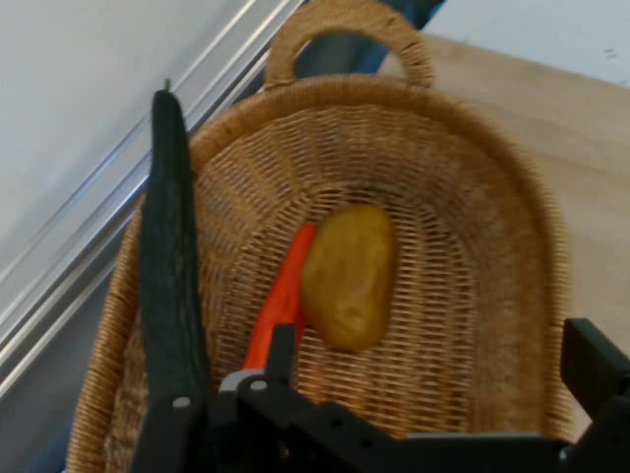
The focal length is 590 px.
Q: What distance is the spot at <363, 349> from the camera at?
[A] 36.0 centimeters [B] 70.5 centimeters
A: A
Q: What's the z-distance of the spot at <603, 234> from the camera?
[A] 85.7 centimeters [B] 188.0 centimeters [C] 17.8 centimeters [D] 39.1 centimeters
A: D
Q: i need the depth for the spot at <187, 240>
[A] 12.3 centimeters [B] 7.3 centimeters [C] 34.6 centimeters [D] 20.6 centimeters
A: C
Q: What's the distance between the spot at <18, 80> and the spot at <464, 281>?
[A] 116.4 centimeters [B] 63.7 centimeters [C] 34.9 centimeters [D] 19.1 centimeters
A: C
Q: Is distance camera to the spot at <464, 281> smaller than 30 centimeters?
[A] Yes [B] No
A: B
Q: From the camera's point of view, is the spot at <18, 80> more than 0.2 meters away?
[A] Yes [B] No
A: A
